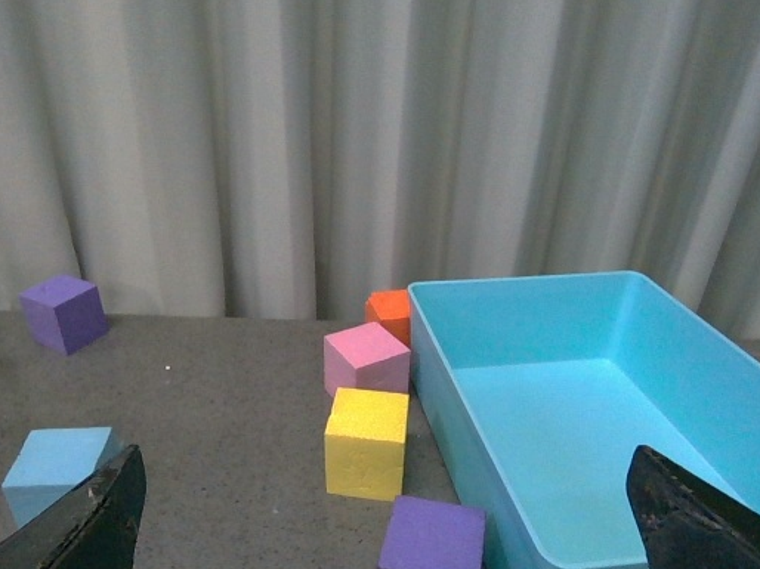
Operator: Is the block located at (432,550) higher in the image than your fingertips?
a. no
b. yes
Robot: a. no
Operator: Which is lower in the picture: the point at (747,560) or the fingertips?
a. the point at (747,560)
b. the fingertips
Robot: a. the point at (747,560)
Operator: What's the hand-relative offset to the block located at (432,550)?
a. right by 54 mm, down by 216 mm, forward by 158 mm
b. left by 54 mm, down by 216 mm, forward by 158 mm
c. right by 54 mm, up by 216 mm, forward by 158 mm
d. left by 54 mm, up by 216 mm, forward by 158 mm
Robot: a. right by 54 mm, down by 216 mm, forward by 158 mm
